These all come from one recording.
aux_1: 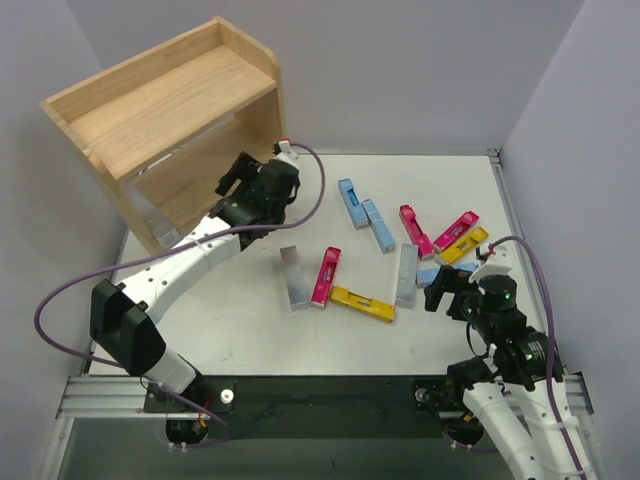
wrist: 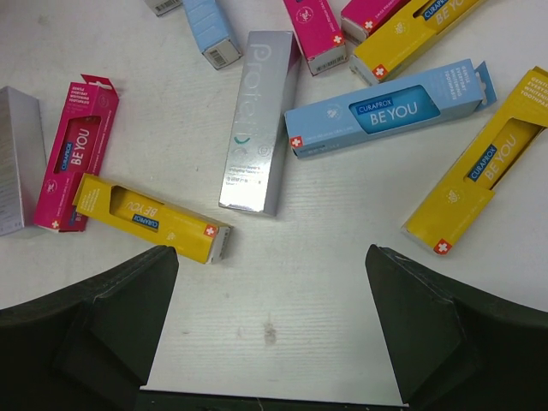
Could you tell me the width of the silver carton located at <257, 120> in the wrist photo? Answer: About 4.7 centimetres.
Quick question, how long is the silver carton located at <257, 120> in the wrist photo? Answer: About 16.8 centimetres.
